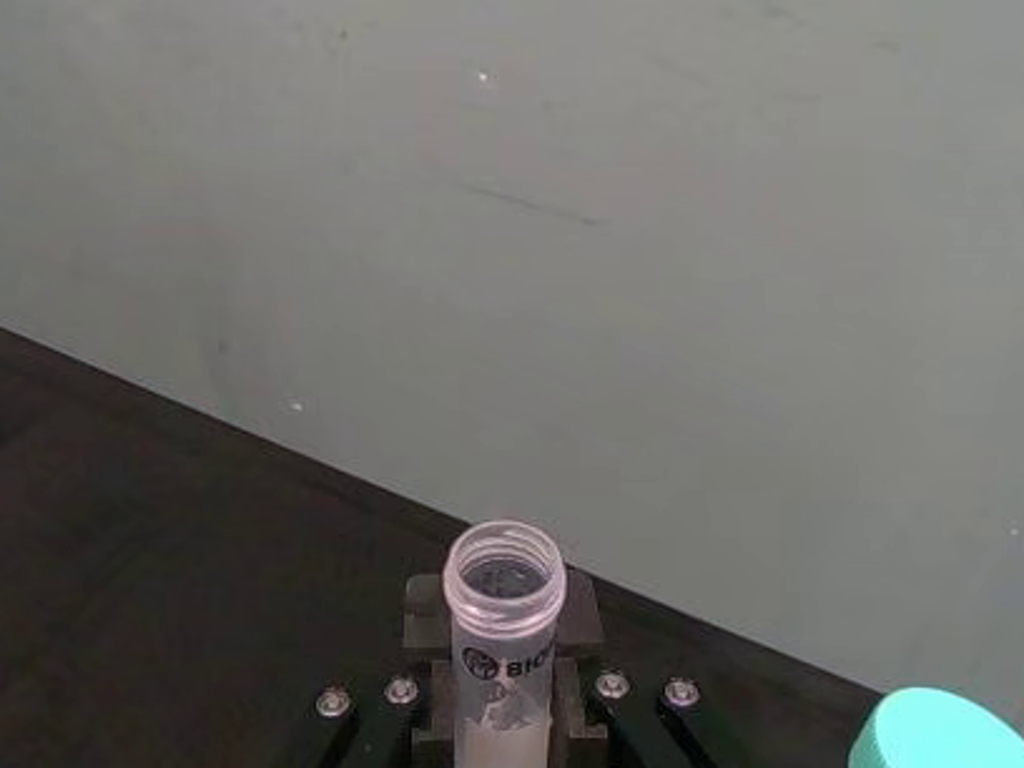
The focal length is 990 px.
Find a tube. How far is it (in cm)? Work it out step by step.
Position in the image: (503, 621)
Endpoints: (455, 663), (550, 663)
Span in pixels = 550 − 455 = 95 px
True span ≈ 1.4 cm
Distance = focal length × true span ÷ span in pixels = 990 × 1.4 ÷ 95 = 14.6 cm
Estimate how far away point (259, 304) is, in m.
0.87
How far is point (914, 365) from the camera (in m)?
0.67
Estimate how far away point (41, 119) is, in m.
0.88
